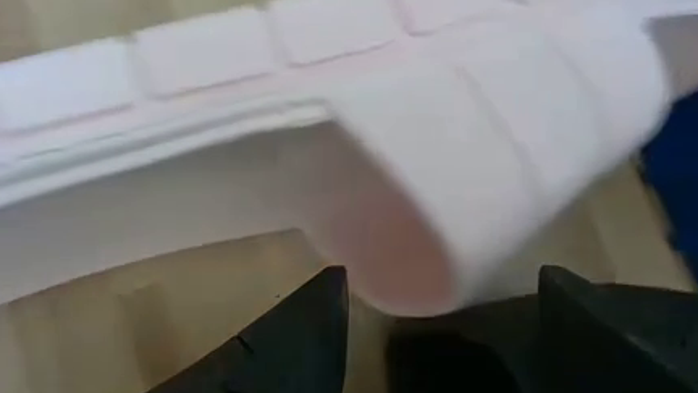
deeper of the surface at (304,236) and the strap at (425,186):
the surface at (304,236)
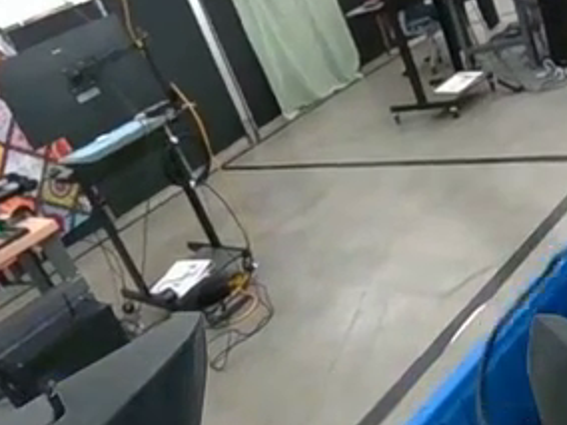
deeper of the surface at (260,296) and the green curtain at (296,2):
the green curtain at (296,2)
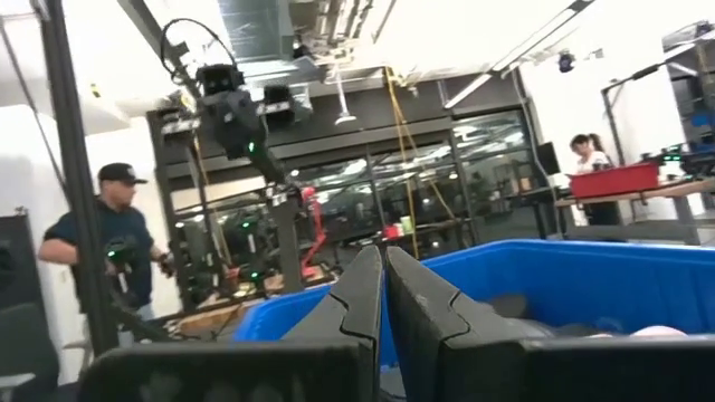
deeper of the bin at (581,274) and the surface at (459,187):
the surface at (459,187)
